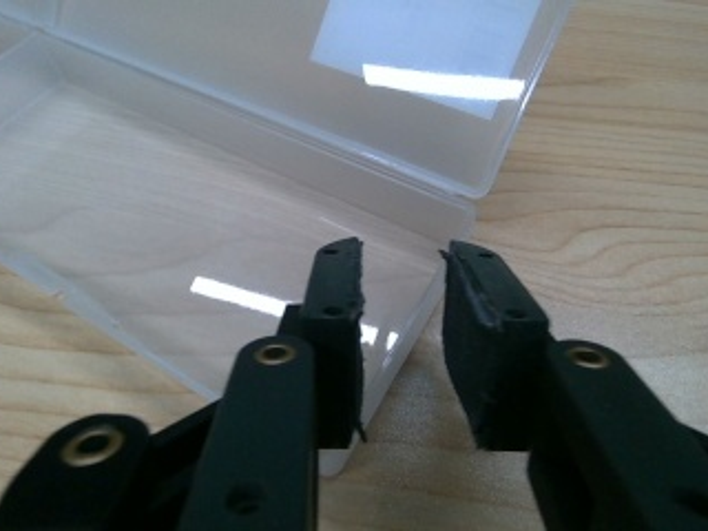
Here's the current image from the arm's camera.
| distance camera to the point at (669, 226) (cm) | 13.4 |
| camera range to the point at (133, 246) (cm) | 14.3 |
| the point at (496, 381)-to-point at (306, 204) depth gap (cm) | 7.3 |
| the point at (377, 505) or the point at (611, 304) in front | point at (377, 505) |
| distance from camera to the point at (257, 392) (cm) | 6.3 |
